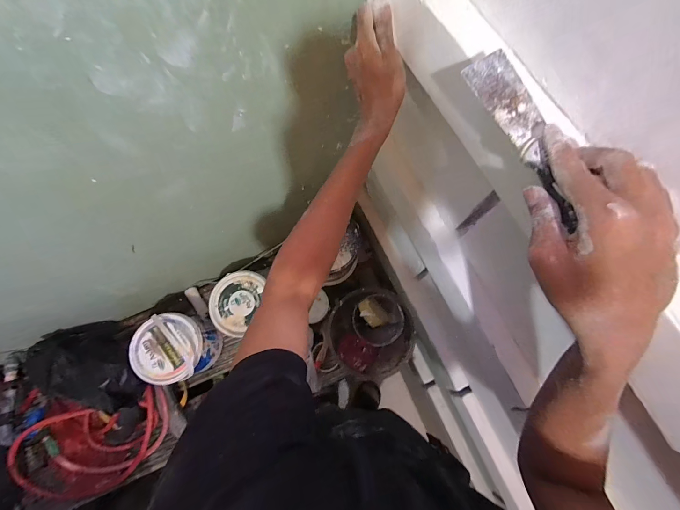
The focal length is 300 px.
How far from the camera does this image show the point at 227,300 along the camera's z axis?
0.853 m

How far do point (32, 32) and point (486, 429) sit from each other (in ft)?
3.159

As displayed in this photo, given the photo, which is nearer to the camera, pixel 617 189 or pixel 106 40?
pixel 617 189

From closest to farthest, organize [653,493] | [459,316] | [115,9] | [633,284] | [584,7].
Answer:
1. [633,284]
2. [584,7]
3. [115,9]
4. [653,493]
5. [459,316]

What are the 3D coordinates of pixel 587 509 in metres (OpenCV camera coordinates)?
(0.259, 0.266, 0.316)

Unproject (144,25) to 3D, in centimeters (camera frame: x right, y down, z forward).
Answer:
(-21.2, -24.8, 32.9)

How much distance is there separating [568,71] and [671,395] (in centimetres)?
27.9

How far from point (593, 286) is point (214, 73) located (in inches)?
19.03

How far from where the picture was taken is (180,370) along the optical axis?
782 millimetres

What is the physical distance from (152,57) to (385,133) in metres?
0.293

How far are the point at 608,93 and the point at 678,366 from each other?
21.8 centimetres

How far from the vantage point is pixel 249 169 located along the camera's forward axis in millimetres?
625

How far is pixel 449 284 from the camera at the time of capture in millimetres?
544

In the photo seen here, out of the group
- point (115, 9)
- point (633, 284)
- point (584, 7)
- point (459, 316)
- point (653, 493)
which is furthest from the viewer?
point (459, 316)

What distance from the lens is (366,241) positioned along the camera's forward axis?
108.3 cm

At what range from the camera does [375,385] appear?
1.413 metres

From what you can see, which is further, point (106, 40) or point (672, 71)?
point (106, 40)

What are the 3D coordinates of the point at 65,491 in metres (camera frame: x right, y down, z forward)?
(-0.726, 0.628, 0.804)

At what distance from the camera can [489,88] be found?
0.875 ft

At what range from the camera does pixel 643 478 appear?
1.156 feet

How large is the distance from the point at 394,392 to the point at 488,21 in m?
1.423

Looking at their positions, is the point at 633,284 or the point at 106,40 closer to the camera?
the point at 633,284

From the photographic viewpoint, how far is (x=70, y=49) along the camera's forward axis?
12.76 inches
